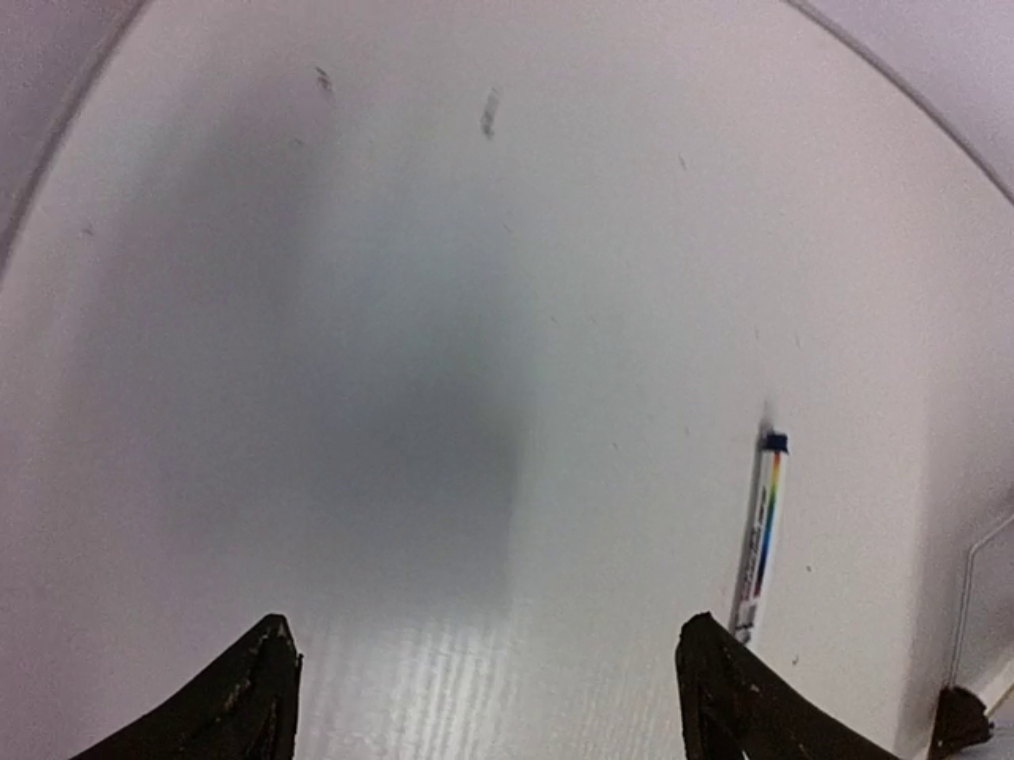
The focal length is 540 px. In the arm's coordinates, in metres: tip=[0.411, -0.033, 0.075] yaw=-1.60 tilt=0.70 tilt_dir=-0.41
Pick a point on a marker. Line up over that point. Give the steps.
Marker: pixel (772, 452)
Going straight down, the gripper lands at: (424, 572)
Gap right in the picture ≈ 0.149 m
Gap up in the picture ≈ 0.037 m
Picture right, in the arm's axes = (cos(yaw), sin(yaw)) = (cos(-1.60), sin(-1.60)) = (-0.029, -1.000)
Picture up, in the arm's axes = (-sin(yaw), cos(yaw)) = (1.000, -0.029)
Move = gap right * picture right + gap up * picture up = 0.149 * (-0.029, -1.000) + 0.037 * (1.000, -0.029) = (0.033, -0.150) m
Goal = tip + move = (0.411, -0.033) + (0.033, -0.150) = (0.444, -0.183) m
Distance to move = sqrt(0.033^2 + (-0.150)^2) = 0.154 m
Lined up to begin with (within 0.02 m)? 0.154 >= 0.02, so no
